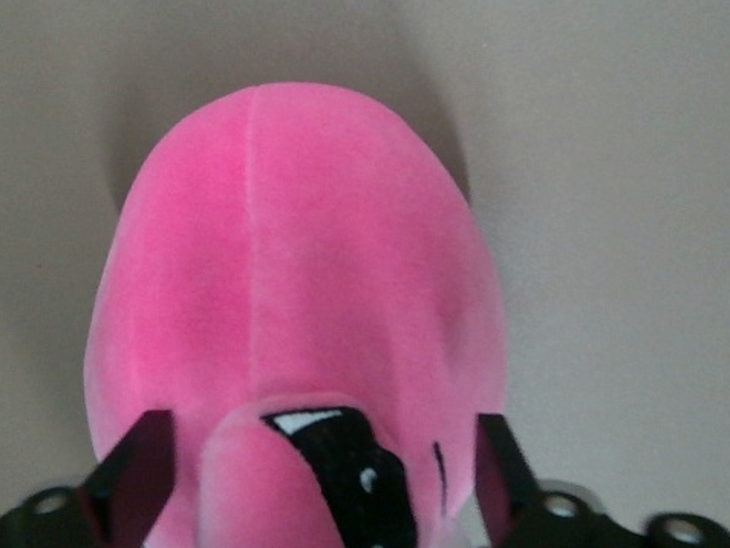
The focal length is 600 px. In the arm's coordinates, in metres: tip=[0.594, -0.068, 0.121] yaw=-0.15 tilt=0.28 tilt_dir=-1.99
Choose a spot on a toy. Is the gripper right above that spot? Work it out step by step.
Toy: pixel (329, 473)
Where the gripper would land: (359, 277)
Gap right in the image ≈ 0.006 m, ignoring height (the point only appears left of the landing spot because of the viewpoint)
Gap up in the image ≈ 0.023 m, ignoring height (the point only appears below the landing spot because of the viewpoint)
Image right, in the arm's axes = (cos(yaw), sin(yaw)) = (cos(-0.15), sin(-0.15)) = (0.989, -0.149)
Image up, in the arm's axes = (-sin(yaw), cos(yaw)) = (0.149, 0.989)
Move = gap right * image right + gap up * image up = 0.006 * (0.989, -0.149) + 0.023 * (0.149, 0.989) = (0.009, 0.022) m
New position = tip + move = (0.594, -0.068) + (0.009, 0.022) = (0.603, -0.046) m
Length of the move = sqrt(0.009^2 + 0.022^2) = 0.024 m
Lined up (within 0.02 m)? 0.024 >= 0.02, so no
